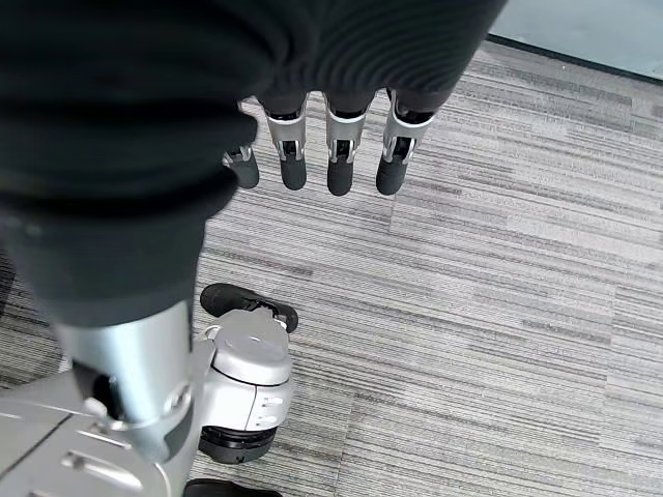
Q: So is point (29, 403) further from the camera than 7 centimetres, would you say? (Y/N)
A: Y
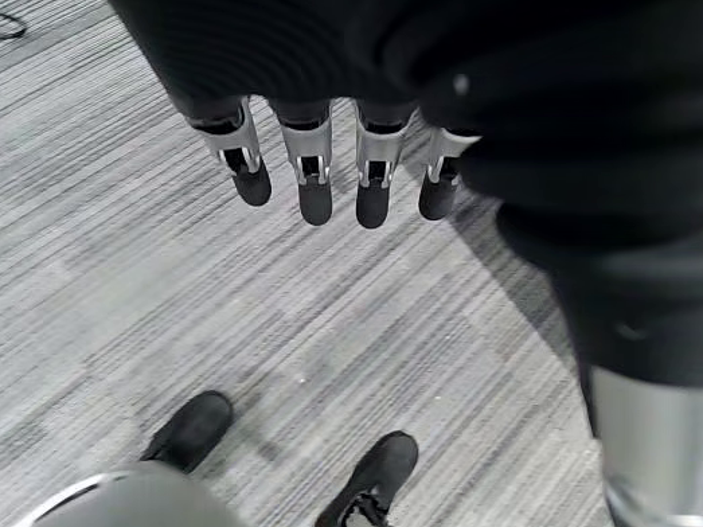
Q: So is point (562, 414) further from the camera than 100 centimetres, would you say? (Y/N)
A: N
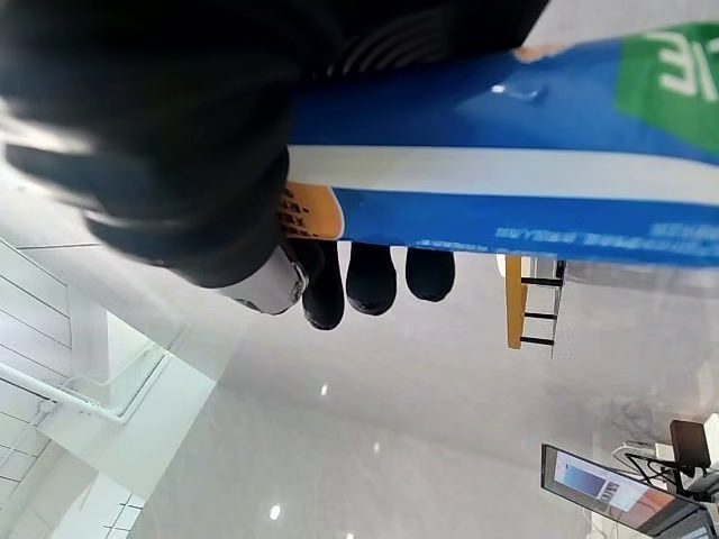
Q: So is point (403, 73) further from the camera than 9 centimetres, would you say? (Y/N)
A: N
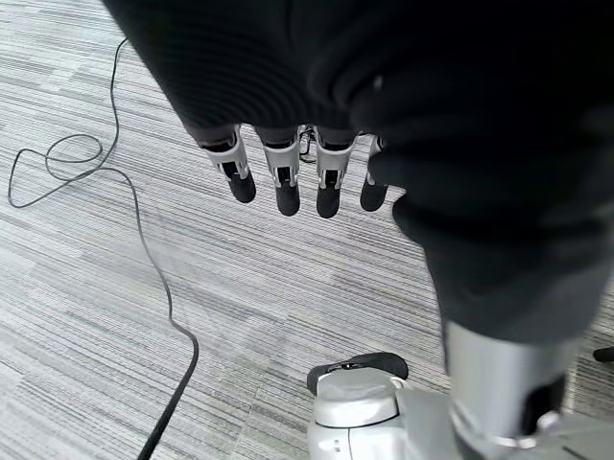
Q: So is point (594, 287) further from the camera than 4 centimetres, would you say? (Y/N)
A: Y
